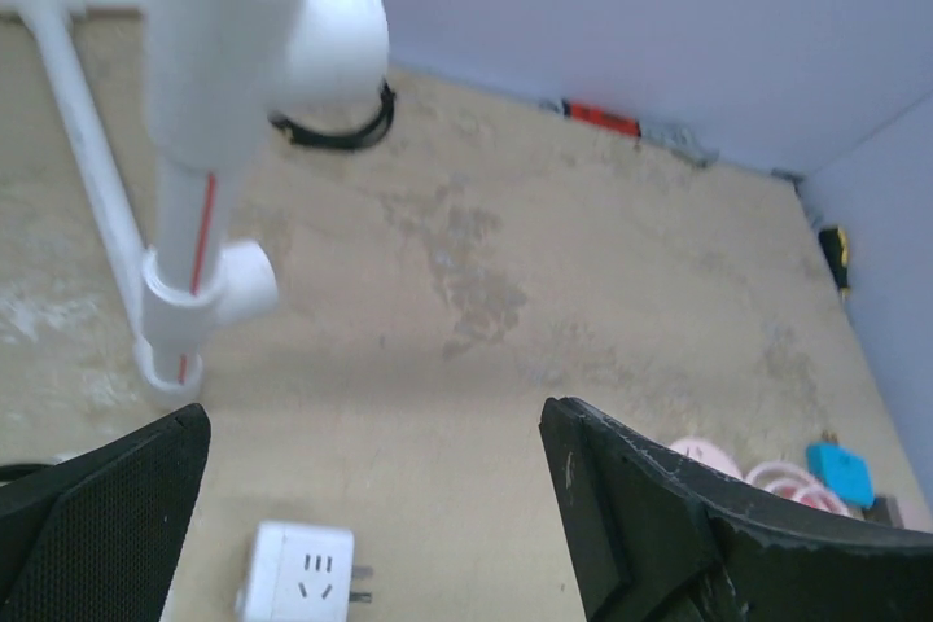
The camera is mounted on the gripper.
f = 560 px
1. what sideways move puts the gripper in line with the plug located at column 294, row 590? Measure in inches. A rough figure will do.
left: 2 inches
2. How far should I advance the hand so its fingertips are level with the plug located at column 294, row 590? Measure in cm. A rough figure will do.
~1 centimeter
